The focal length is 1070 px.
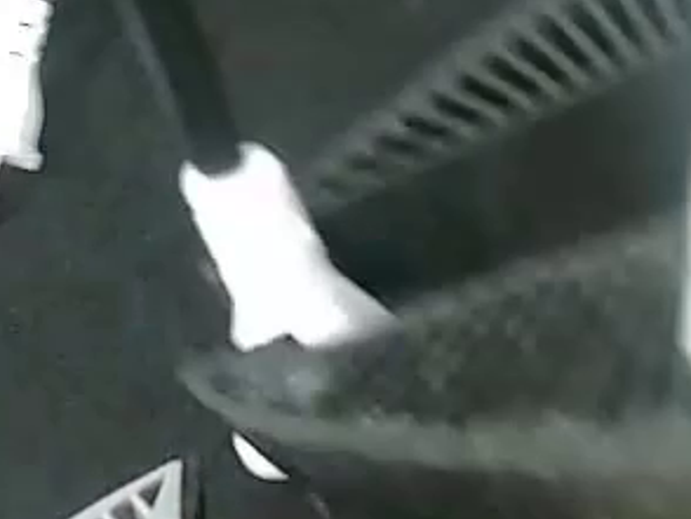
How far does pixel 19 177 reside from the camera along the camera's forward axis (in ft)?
0.805

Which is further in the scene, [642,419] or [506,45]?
[506,45]

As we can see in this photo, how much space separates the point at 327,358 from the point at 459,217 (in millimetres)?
24

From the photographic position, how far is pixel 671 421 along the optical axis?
3.13 inches

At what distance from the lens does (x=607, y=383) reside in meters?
0.086

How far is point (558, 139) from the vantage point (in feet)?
0.389

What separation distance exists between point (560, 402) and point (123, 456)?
0.462 ft

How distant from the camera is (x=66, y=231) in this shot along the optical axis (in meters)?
0.237

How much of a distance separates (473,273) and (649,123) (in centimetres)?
2.4

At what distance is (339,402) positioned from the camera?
0.346ft

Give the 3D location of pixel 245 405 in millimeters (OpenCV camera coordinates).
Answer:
(-11, 16, 114)

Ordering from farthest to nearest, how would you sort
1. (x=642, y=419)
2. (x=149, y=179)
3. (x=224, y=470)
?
1. (x=149, y=179)
2. (x=224, y=470)
3. (x=642, y=419)

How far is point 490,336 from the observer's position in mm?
98

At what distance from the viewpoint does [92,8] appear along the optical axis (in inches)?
10.45

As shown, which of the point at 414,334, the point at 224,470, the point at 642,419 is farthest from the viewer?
the point at 224,470

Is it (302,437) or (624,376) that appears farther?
(302,437)

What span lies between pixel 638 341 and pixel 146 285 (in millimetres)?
157

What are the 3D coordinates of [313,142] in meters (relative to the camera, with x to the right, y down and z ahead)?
(-0.007, -0.026, 0.240)

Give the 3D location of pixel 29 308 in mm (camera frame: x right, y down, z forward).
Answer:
(-69, 11, 229)

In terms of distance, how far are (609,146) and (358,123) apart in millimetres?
128

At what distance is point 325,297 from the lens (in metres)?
0.115
